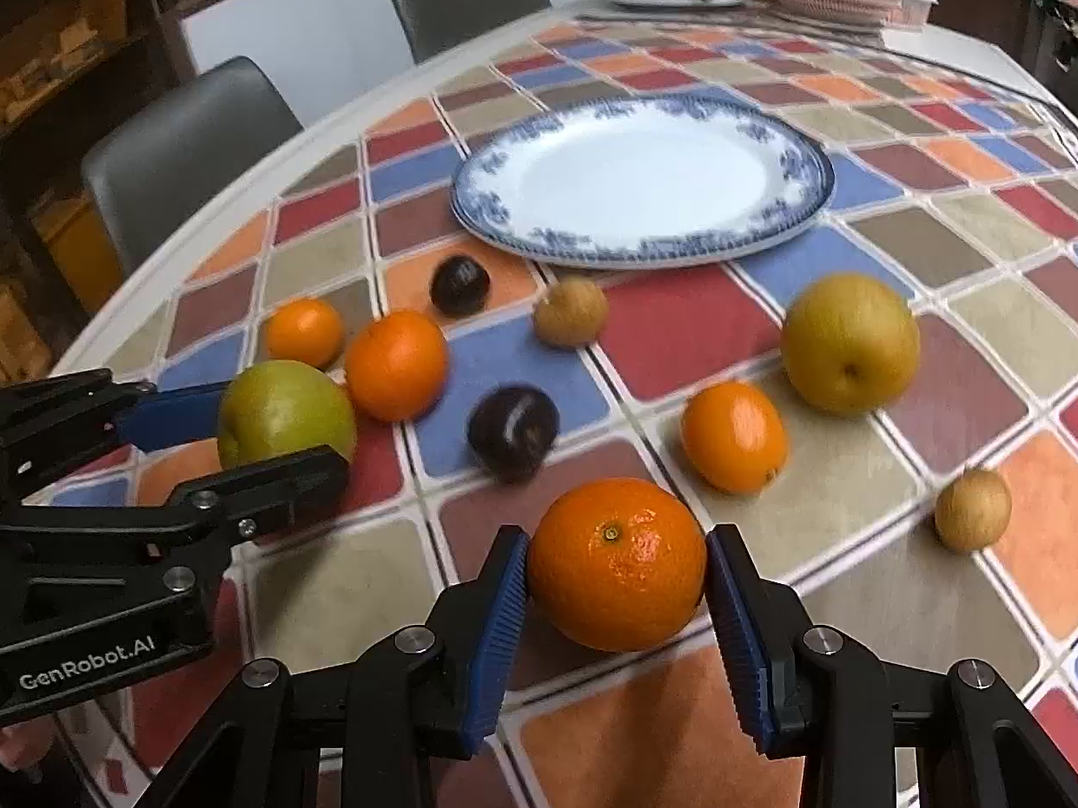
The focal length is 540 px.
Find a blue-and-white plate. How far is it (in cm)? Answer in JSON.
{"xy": [635, 180], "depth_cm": 28.4}
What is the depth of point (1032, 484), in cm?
15.0
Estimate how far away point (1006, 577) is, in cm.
13.0
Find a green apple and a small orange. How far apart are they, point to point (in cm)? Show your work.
Green apple: pixel (278, 406), depth ≈ 13.3 cm
Small orange: pixel (731, 426), depth ≈ 14.6 cm
Offset across the image ≈ 13.0 cm
Depth offset = 14.6 − 13.3 = 1.3 cm
Straight-line distance = √(offset across the image² + depth offset²) = √(13.0² + 1.3²) = 13.1 cm
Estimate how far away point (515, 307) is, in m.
0.223
